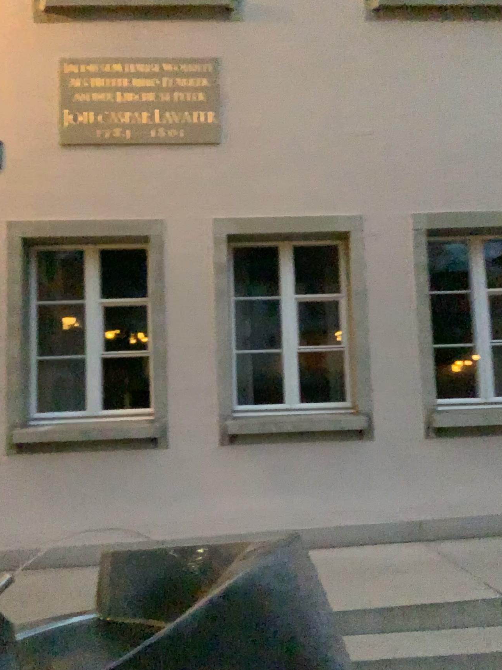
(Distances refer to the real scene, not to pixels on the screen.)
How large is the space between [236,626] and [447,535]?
3.29 meters

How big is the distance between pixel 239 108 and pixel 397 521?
3.15m

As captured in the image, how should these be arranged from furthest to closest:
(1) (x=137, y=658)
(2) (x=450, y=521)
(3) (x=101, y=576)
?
(2) (x=450, y=521) > (3) (x=101, y=576) > (1) (x=137, y=658)

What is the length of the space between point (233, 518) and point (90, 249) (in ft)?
7.23

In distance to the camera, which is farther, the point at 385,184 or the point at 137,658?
the point at 385,184

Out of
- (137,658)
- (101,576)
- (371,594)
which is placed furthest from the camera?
(371,594)

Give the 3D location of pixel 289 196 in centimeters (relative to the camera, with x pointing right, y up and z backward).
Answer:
(28, 101, -453)

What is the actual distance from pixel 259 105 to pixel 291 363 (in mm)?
1912

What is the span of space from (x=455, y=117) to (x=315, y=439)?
2.60m

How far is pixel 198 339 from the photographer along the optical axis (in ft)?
14.3

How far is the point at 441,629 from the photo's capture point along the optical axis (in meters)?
2.93

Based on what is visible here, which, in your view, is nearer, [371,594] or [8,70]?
[371,594]

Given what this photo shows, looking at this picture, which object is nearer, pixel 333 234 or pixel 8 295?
pixel 8 295

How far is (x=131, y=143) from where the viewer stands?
4506mm

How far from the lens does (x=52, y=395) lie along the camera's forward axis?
4.50m

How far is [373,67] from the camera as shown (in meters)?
4.66

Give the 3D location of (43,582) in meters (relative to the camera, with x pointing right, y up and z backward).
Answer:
(-1.14, -1.36, -3.43)

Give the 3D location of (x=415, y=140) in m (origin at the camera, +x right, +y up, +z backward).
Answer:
(1.21, 1.43, -4.62)

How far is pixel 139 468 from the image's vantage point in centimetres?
426

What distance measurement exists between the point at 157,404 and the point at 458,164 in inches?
111

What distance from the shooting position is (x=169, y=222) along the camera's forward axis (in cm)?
445

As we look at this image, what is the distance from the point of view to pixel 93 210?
4441 mm

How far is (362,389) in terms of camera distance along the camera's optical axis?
4411mm
